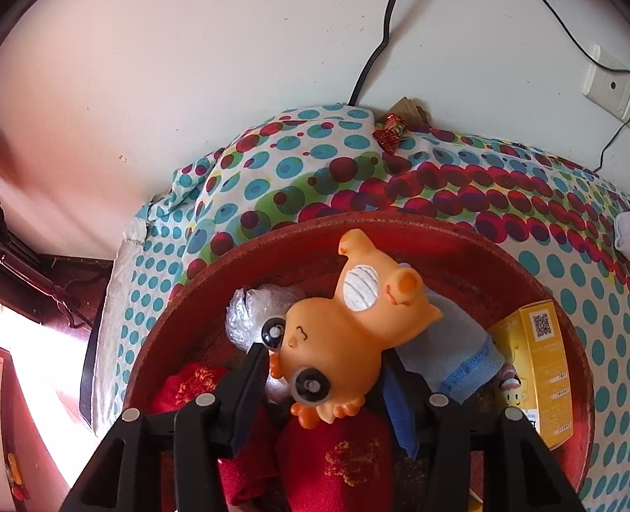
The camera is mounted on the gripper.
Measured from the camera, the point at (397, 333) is 3.9in away.
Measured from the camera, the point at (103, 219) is 24.4in away.
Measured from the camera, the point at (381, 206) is 8.5in away.
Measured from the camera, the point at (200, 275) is 6.4in away.
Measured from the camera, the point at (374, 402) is 4.7in away.
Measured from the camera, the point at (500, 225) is 7.6in away.
